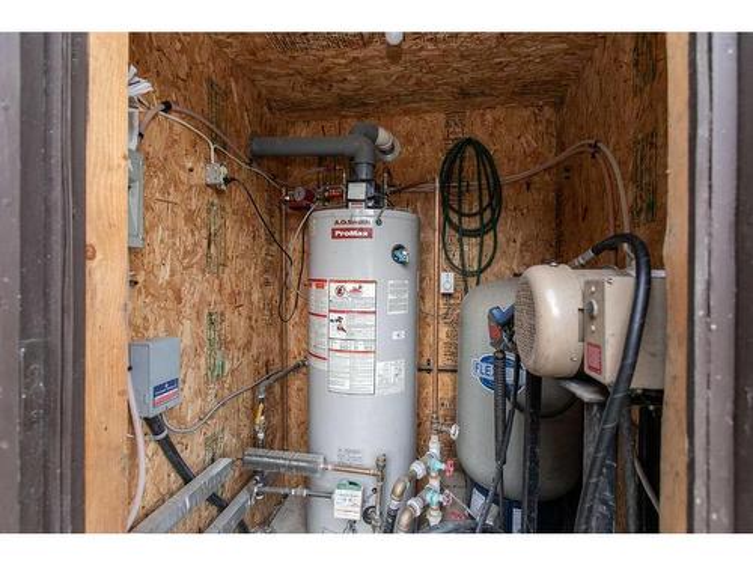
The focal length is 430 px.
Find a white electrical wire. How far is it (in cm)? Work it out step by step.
Location: (139, 455)
Opposite edges: (130, 372), (130, 528)
Size in pixels = 528 - 372 = 156 px
Physical size ≈ 49.3 cm
Depth = focal length · physical size / size in pixels = 430 · 49.3 / 156 = 135.9 cm
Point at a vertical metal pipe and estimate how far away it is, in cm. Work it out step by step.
Location: (530, 454)
Opposite edges: (529, 532), (533, 375)
Size in pixels = √((533 - 529)² + (532 - 375)²) = 157 px
Physical size ≈ 55.6 cm
Depth = focal length · physical size / size in pixels = 430 · 55.6 / 157 = 152.3 cm
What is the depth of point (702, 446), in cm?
86.6
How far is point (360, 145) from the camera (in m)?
2.221
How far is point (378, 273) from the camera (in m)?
2.071
